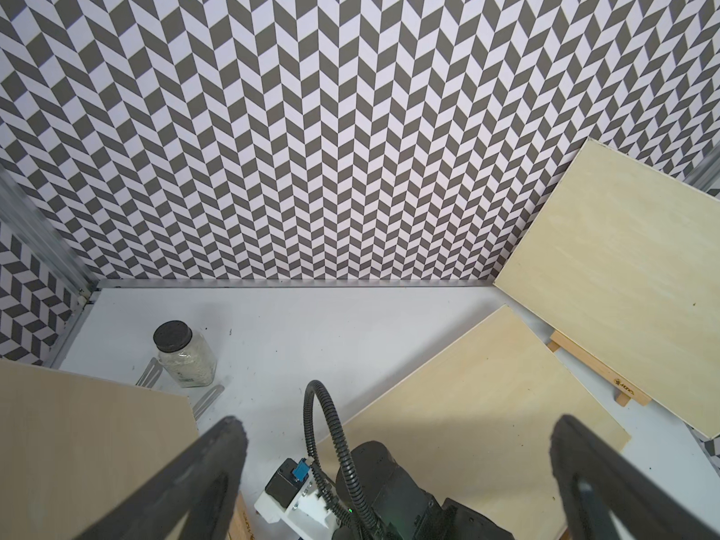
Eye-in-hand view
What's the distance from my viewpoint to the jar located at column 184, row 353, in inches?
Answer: ~17.7 inches.
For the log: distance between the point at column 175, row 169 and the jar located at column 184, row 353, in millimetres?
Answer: ~268 millimetres.
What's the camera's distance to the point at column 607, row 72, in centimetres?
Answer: ~45.6 centimetres.
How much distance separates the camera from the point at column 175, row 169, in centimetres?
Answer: ~49.4 centimetres.
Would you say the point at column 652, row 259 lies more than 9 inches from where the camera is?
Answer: Yes.
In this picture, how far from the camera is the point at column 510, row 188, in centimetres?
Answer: ~57.7 centimetres.
